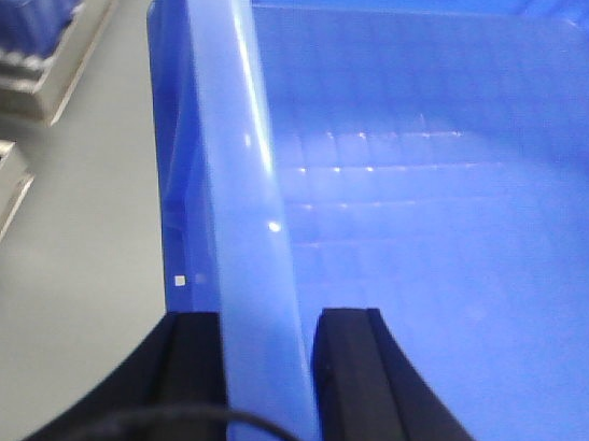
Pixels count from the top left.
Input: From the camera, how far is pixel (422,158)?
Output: 0.317 metres
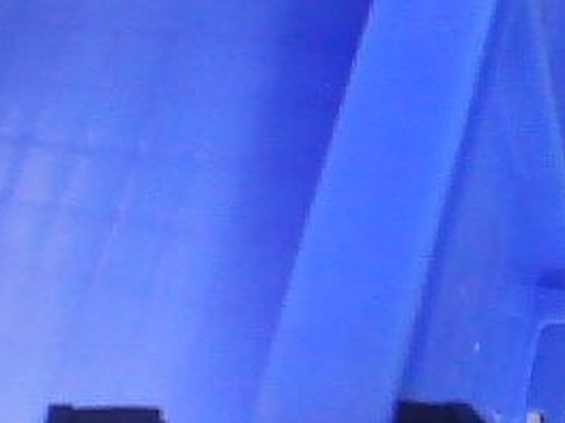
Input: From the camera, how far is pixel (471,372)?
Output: 0.170 metres
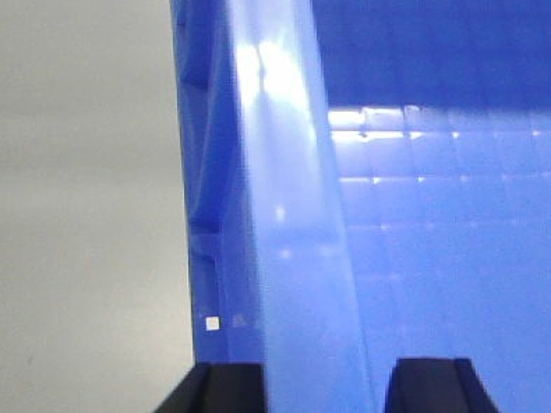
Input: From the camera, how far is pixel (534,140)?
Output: 0.301 metres
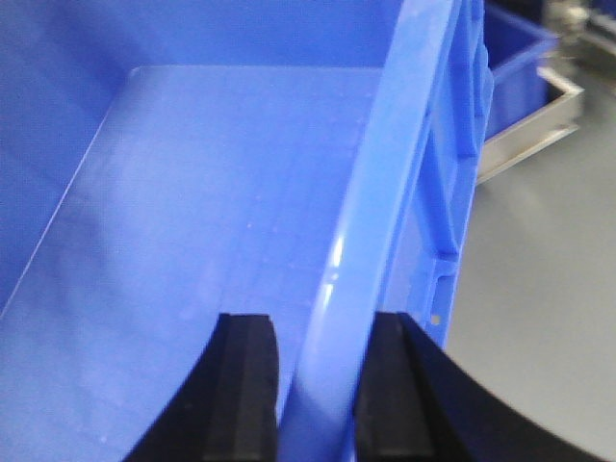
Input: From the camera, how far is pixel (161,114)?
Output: 0.391 metres
